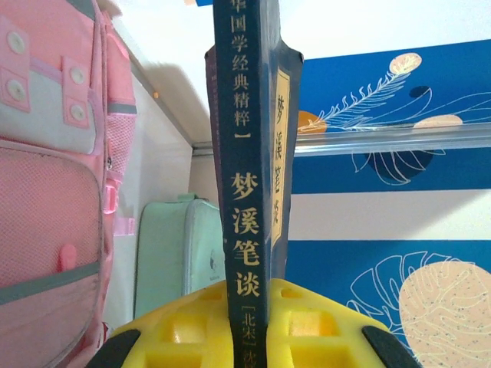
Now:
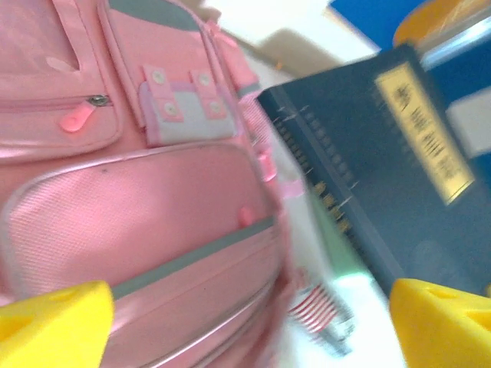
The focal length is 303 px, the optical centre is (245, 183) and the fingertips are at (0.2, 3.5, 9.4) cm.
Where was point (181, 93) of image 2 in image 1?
[41, 77]
